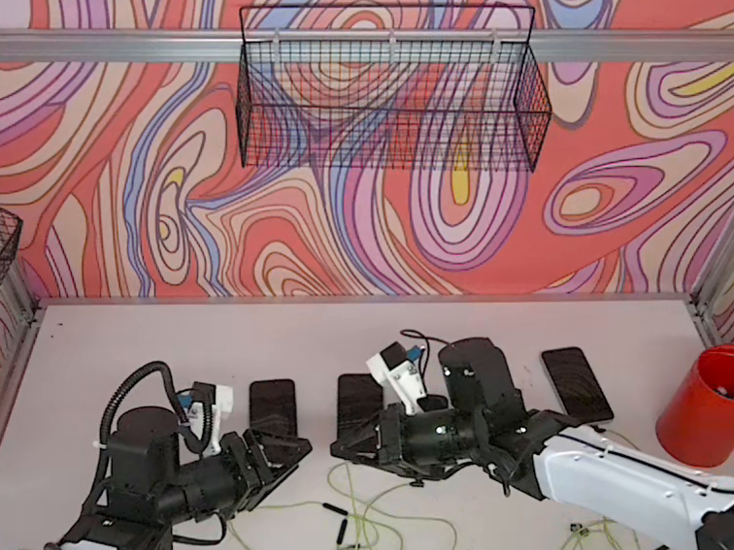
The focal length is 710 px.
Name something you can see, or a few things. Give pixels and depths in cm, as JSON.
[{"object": "red cylindrical cup", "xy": [726, 390], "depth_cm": 101.3}]
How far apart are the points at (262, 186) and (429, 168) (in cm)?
25.8
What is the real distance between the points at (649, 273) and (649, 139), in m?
0.27
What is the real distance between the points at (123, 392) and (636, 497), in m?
0.44
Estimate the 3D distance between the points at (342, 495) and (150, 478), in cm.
37.3
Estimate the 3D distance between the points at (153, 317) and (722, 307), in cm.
99.1
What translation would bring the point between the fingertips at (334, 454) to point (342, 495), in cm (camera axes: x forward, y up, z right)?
14.3, -7.3, 1.1
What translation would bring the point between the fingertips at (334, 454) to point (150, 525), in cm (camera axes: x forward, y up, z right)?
-15.8, -4.8, -17.5
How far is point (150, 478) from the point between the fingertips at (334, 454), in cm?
24.5
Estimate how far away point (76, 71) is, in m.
0.96
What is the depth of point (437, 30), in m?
0.93
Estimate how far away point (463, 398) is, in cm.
72.7
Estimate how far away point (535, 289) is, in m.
1.26
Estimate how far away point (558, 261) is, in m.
1.21
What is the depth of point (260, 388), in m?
1.12
